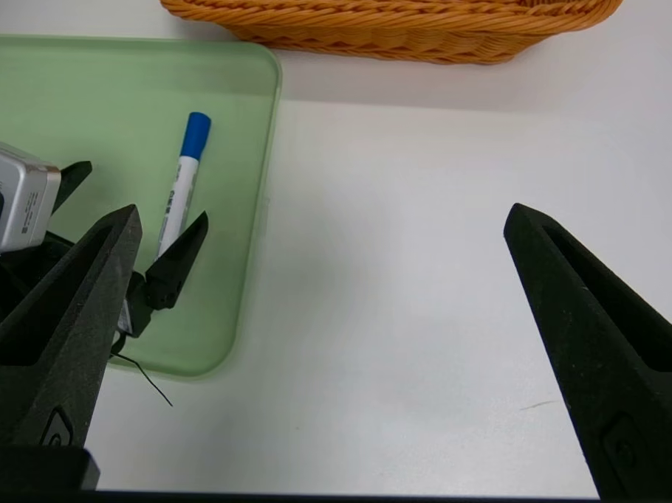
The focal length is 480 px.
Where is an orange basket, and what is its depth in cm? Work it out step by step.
Location: (441, 17)
Opposite edges: (184, 18), (605, 18)
Span in pixels = 605 - 184 = 421 px
Actual span ≈ 26.1 cm
Distance from the camera = focal length × actual span / span in pixels = 480 × 26.1 / 421 = 29.8 cm
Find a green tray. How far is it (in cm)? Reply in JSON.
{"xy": [77, 98], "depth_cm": 41.6}
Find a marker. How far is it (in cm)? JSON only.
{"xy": [199, 122], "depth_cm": 37.5}
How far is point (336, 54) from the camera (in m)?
0.390
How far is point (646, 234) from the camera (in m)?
0.322
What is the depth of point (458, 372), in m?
0.315
